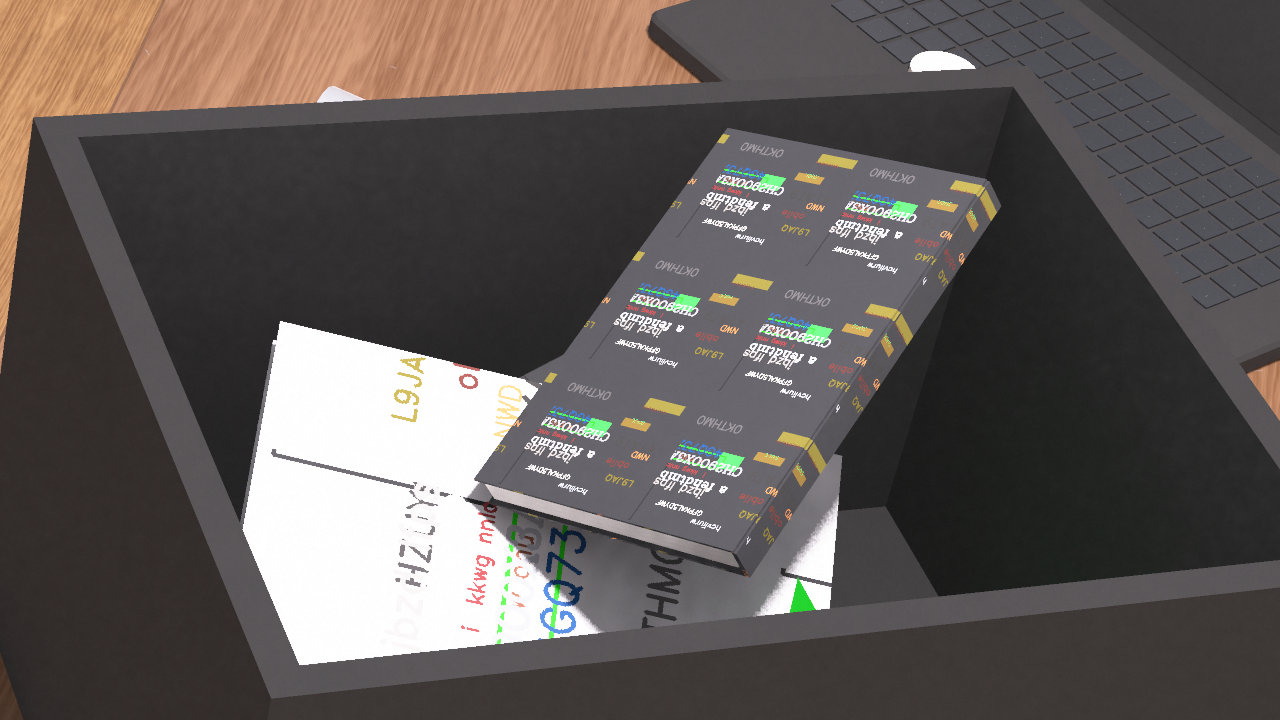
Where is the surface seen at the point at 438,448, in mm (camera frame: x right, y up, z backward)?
(-72, -32, -1481)

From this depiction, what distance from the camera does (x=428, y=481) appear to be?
4.832 ft

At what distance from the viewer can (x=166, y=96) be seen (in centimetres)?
187.0

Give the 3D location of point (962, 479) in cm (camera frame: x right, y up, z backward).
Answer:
(13.0, -4.8, -166.6)

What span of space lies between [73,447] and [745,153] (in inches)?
10.75

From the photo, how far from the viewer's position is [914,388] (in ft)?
5.554

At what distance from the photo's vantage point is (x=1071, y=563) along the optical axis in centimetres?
158.7

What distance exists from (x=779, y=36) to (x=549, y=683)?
0.746 m

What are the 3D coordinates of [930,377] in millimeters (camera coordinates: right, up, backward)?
(119, -7, -1686)

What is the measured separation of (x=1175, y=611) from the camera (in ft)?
4.525

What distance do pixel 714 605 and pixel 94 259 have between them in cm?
25.6

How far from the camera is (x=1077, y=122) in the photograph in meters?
1.976

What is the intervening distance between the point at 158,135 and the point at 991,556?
39.3 centimetres

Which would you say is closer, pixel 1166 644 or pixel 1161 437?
pixel 1166 644

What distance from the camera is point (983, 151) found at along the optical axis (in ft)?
5.313

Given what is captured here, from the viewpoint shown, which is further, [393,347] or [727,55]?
[727,55]

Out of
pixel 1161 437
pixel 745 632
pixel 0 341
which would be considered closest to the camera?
pixel 745 632

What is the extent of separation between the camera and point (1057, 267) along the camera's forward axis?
1.580 meters

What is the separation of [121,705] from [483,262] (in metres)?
0.248

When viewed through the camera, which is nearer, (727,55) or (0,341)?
(0,341)

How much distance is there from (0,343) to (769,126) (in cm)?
35.4

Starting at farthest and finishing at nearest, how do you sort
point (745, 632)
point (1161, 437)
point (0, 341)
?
point (0, 341)
point (1161, 437)
point (745, 632)

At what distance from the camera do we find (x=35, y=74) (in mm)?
2991
